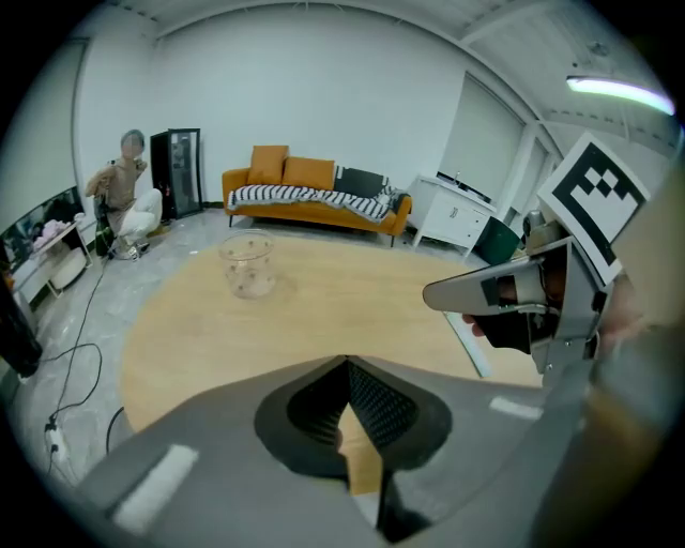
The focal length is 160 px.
[request] Could you work out the distance between the spot at pixel x=400, y=321 and the spot at pixel x=248, y=287?
a) 51.1 centimeters
b) 13.5 centimeters
c) 99.6 centimeters
d) 26.2 centimeters
[reply] d
[request] Between the orange sofa at pixel x=309, y=212 and the spot at pixel x=216, y=212, which is further from where the shot was taken?
a) the spot at pixel x=216, y=212
b) the orange sofa at pixel x=309, y=212
[reply] a
[request] Depth to the spot at pixel x=378, y=285, please.
a) 11.9 centimeters
b) 34.5 centimeters
c) 20.2 centimeters
[reply] b
[request] From the camera, how far is the spot at pixel x=248, y=287?
a) 39.3 centimeters
b) 13.5 centimeters
c) 23.0 centimeters
d) 66.9 centimeters
[reply] c
[request] Is the distance from the camera to the spot at pixel x=213, y=306 greater than the distance to the spot at pixel x=262, y=183?
a) No
b) Yes
[reply] a
